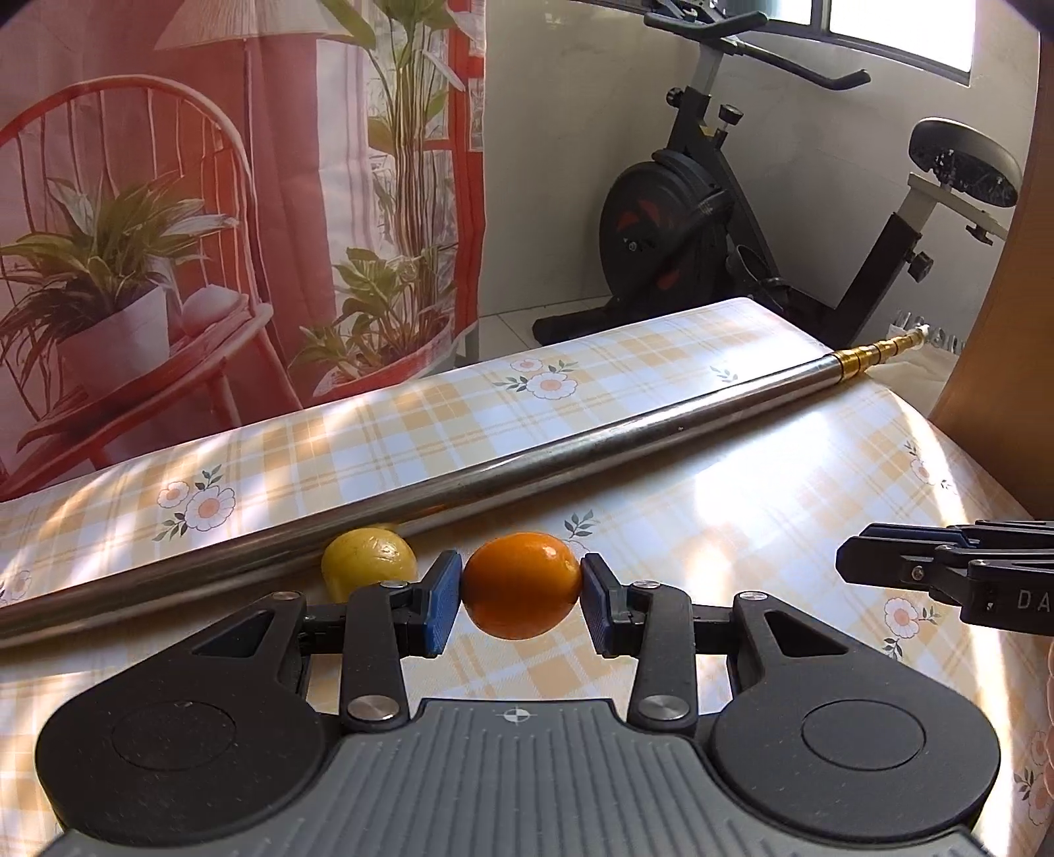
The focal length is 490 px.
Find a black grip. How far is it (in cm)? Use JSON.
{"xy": [821, 82], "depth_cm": 72.4}
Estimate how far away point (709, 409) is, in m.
0.328
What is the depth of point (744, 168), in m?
1.049
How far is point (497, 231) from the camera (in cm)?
128.7
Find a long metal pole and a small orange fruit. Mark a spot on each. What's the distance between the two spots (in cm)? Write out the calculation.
Long metal pole: pixel (269, 554), depth ~ 23.3 cm
Small orange fruit: pixel (521, 581), depth ~ 13.5 cm
Gap in the image plane ~ 13.4 cm
Depth gap = 23.3 - 13.5 = 9.8 cm
Straight-line distance = sqrt(gap in the image plane**2 + depth gap**2) = sqrt(13.4**2 + 9.8**2) = 16.6 cm
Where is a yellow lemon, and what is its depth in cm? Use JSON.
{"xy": [371, 554], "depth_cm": 21.7}
